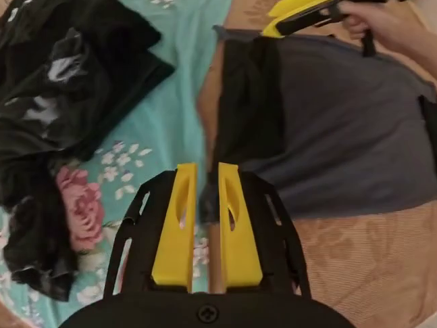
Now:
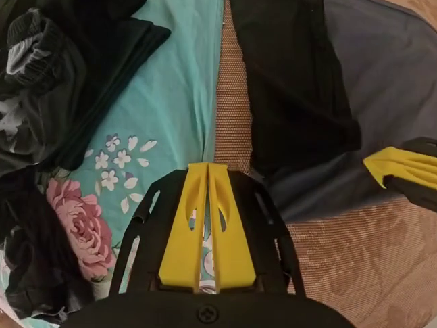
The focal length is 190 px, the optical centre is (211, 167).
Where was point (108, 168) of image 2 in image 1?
[111, 164]
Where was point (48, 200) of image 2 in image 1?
[57, 182]
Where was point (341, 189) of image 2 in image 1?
[288, 202]
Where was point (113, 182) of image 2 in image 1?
[114, 175]
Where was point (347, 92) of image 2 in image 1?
[304, 128]
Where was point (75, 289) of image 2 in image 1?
[64, 256]
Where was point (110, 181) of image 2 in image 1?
[111, 174]
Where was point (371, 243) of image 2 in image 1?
[314, 253]
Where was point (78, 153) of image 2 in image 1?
[91, 149]
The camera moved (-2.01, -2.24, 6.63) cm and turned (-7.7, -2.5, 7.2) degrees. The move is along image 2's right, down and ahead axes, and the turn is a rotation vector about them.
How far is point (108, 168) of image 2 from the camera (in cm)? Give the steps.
Match in image 1: (111, 164)
Lens distortion: too large to triangulate
Depth by eye: about 19.3 cm
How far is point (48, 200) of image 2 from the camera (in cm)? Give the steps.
Match in image 1: (57, 182)
Lens distortion: too large to triangulate
Depth by eye: about 19.4 cm
